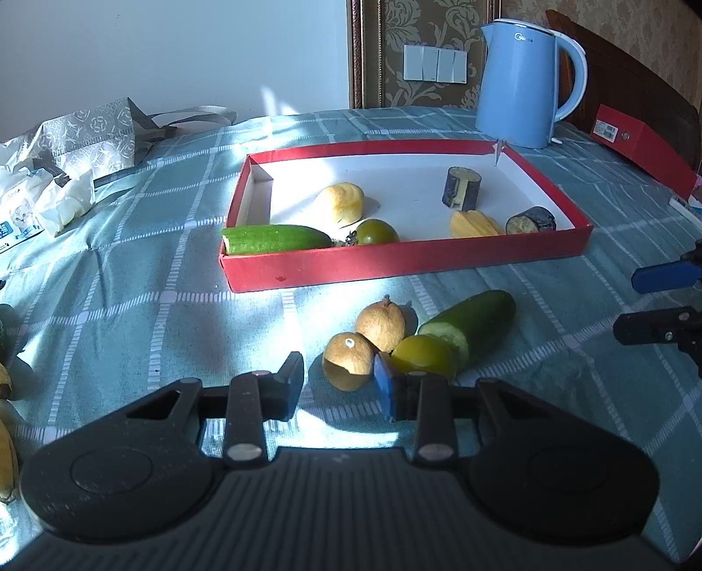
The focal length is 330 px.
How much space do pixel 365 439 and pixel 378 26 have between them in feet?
2.460

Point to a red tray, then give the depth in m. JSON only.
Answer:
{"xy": [395, 264], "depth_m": 0.223}

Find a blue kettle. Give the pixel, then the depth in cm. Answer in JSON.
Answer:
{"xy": [524, 83], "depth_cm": 41.9}

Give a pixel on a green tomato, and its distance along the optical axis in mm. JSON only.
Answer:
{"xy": [422, 356], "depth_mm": 148}

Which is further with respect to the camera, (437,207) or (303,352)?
(437,207)

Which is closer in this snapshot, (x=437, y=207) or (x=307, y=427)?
(x=307, y=427)

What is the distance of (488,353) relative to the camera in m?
0.181

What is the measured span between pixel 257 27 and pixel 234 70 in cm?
11.9

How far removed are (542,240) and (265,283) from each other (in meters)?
0.215

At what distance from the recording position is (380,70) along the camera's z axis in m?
0.622

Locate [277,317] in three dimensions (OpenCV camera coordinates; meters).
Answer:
(-0.041, 0.025, 0.210)

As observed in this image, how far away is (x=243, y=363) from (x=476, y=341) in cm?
13.0

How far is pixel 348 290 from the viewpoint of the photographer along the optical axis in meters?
0.227

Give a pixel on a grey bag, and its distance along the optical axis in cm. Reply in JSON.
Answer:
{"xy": [84, 140], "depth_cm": 37.0}

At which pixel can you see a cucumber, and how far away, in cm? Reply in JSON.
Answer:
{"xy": [471, 322], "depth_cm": 16.4}

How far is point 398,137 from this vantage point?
18.40 inches

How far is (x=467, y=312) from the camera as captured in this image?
0.171 m

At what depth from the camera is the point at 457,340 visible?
157mm

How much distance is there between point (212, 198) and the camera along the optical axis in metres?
0.331

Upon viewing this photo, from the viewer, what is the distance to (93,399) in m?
0.154

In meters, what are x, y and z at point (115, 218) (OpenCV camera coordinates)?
(-0.268, -0.073, 0.317)

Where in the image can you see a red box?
(640, 144)

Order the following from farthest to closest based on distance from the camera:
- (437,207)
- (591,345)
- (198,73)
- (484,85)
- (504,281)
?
(198,73) > (484,85) > (437,207) > (504,281) > (591,345)
